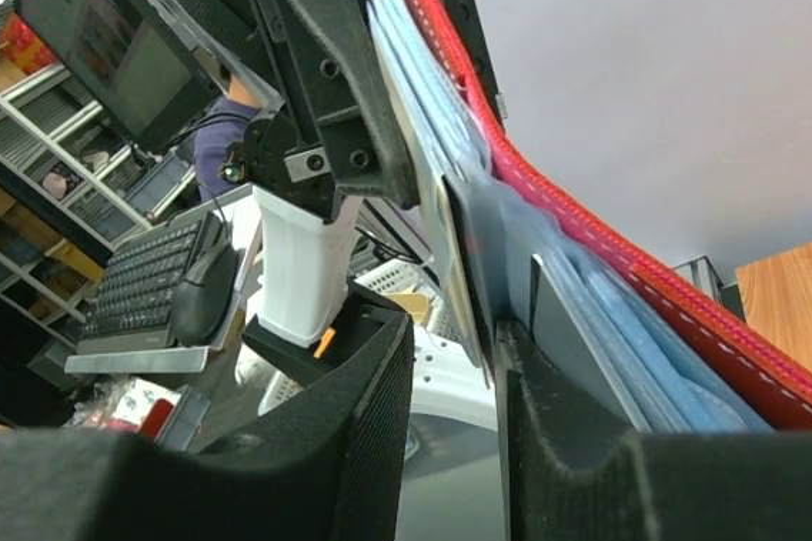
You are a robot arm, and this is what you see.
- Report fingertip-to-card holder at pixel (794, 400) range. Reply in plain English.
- Something like 77 millimeters.
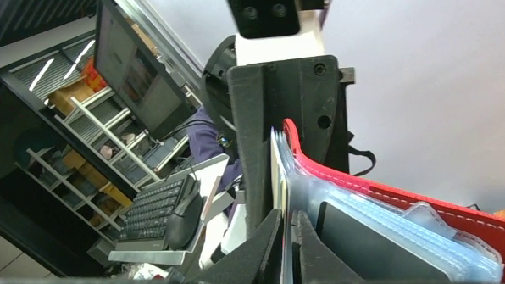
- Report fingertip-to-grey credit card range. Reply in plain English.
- Something like 46 millimeters.
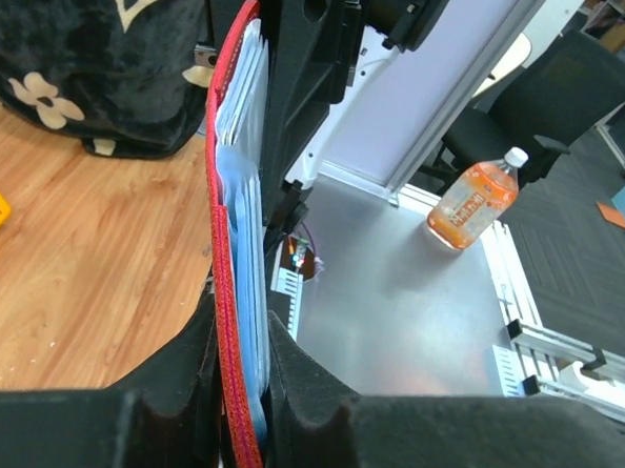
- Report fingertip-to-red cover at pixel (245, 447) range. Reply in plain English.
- Something like 74 millimeters.
